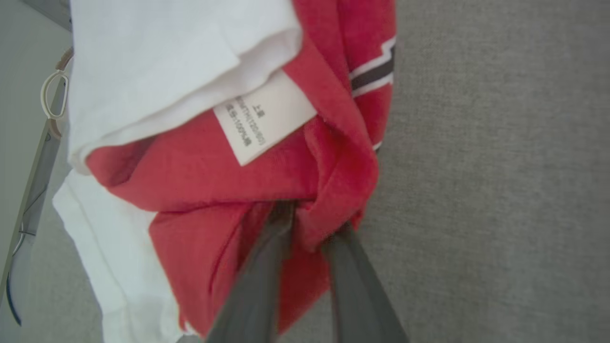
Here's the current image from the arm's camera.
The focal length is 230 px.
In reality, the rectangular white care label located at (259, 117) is 1.9 cm wide.
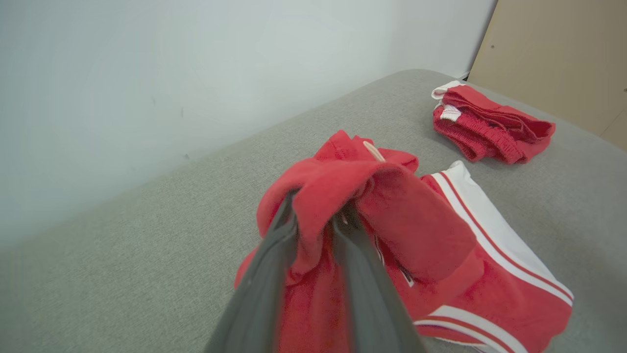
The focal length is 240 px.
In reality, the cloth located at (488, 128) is 7.8 cm wide.
